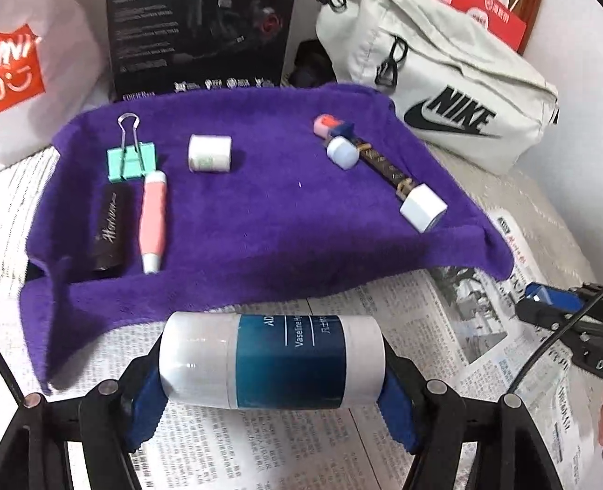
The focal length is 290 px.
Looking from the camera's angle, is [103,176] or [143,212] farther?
[103,176]

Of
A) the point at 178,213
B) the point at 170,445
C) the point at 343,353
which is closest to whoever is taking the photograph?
the point at 343,353

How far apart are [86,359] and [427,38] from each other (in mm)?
445

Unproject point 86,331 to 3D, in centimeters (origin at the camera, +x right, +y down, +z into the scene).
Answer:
(-11.9, 4.8, 12.2)

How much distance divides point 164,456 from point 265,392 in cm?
8.5

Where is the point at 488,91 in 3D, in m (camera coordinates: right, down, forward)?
(0.245, -0.196, 0.270)

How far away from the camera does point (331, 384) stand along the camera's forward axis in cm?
8.4

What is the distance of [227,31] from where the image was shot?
0.250 meters

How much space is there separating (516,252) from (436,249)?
0.152 metres

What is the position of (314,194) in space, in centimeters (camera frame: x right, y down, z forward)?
(1.1, -4.0, 22.7)

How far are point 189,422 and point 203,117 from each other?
10.18 inches

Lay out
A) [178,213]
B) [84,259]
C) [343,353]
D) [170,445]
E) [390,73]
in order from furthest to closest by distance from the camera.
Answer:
[390,73], [178,213], [84,259], [170,445], [343,353]

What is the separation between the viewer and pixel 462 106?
0.928 ft

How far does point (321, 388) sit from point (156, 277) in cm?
9.2

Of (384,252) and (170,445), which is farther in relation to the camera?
(384,252)

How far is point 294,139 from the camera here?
0.270 meters

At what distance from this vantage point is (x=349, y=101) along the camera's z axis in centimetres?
29.7

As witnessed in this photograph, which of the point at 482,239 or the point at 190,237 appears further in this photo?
the point at 482,239

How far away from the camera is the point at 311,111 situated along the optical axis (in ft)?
0.945

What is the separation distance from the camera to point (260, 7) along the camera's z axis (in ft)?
0.777

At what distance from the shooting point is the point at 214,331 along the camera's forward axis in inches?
3.44

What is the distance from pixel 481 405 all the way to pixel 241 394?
0.253ft

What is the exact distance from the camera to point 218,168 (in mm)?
211
